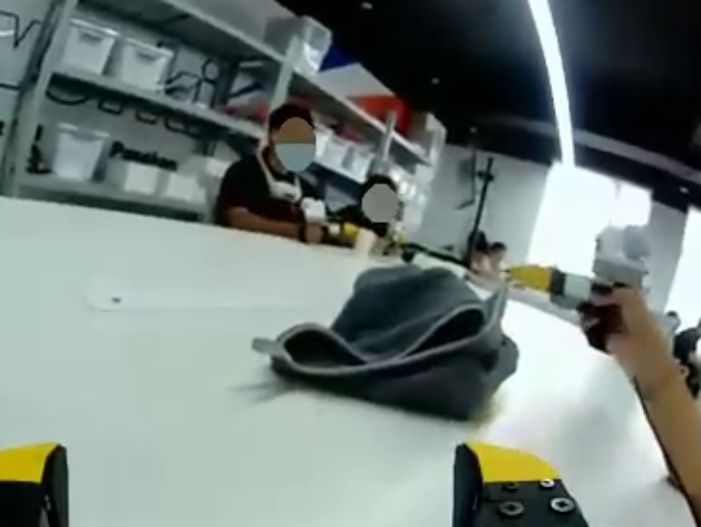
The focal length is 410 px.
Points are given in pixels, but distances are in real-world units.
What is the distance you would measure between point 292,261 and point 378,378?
0.65m

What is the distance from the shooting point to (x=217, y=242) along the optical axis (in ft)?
2.94

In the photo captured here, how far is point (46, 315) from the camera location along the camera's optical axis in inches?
10.25

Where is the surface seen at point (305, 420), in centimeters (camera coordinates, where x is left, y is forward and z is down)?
(2.8, 26.6, 10.9)

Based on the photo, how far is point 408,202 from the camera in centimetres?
519.4

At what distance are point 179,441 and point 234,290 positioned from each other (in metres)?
0.36

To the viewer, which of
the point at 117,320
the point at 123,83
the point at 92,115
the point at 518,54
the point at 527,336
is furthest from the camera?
the point at 518,54

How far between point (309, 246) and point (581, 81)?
13.409 feet

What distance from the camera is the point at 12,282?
28.6cm

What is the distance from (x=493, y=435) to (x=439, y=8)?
3515mm

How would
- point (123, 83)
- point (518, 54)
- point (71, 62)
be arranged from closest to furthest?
point (71, 62), point (123, 83), point (518, 54)

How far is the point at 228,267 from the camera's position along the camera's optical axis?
673 mm

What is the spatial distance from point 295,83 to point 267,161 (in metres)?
1.46

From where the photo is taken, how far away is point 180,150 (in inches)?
107.65

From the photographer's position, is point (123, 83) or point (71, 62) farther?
point (123, 83)

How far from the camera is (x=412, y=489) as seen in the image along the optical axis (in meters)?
0.22

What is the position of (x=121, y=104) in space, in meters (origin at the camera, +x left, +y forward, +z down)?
(1.452, 2.219, -1.077)

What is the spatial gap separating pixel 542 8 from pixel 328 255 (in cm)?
226.0

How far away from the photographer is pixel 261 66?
278.4cm

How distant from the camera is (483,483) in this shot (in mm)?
87

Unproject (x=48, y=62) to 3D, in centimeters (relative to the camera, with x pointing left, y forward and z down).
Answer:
(127.7, 127.2, -93.2)

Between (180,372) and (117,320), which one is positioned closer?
(180,372)

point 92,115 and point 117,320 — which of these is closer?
point 117,320
